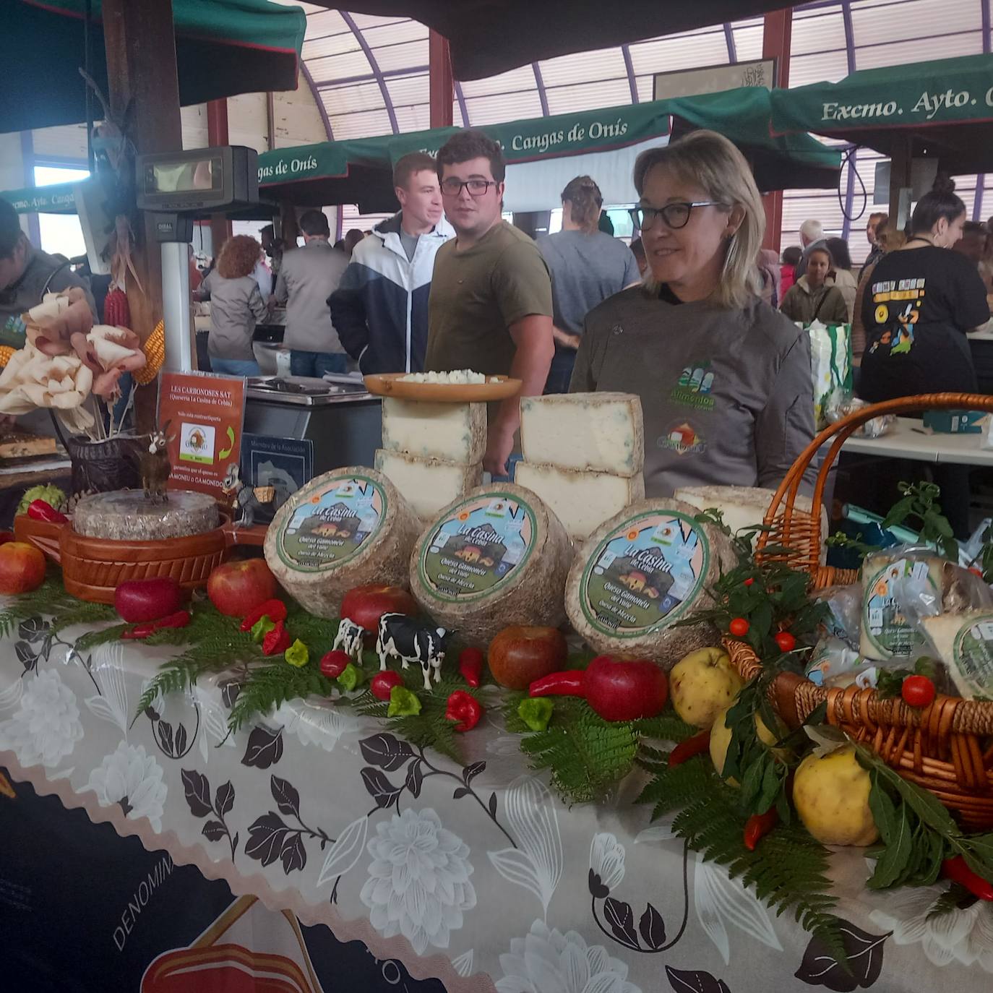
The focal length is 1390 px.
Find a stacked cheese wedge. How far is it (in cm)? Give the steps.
Location: (582, 456)
Opposite edges: (566, 394), (600, 523)
Size in the image = sqrt((600 - 566)**2 + (523 - 394)**2) = 133 px
True size ~ 17.7 cm
Distance from the camera = focal length * true size / size in the image = 1390 * 17.7 / 133 = 185.0 cm
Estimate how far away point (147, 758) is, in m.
1.746
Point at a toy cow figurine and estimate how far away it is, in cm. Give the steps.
Location: (156, 465)
Opposite edges: (152, 502), (166, 421)
Size in the image = sqrt((166 - 152)**2 + (502 - 421)**2) = 82 px
True size ~ 11.5 cm
Distance from the camera = focal length * true size / size in the image = 1390 * 11.5 / 82 = 194.9 cm
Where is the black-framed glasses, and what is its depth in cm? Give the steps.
Location: (668, 214)
Opposite edges: (632, 220), (726, 204)
Size in the image = sqrt((726 - 632)**2 + (220 - 204)**2) = 95 px
True size ~ 14.3 cm
Distance from the camera = focal length * true size / size in the image = 1390 * 14.3 / 95 = 209.2 cm
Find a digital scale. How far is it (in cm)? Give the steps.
Location: (177, 217)
Opposite edges: (165, 368), (204, 149)
Size in the image = sqrt((204 - 165)**2 + (368 - 149)**2) = 222 px
True size ~ 36.6 cm
Distance from the camera = focal length * true size / size in the image = 1390 * 36.6 / 222 = 229.2 cm
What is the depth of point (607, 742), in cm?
148.3
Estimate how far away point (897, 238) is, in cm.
240.7
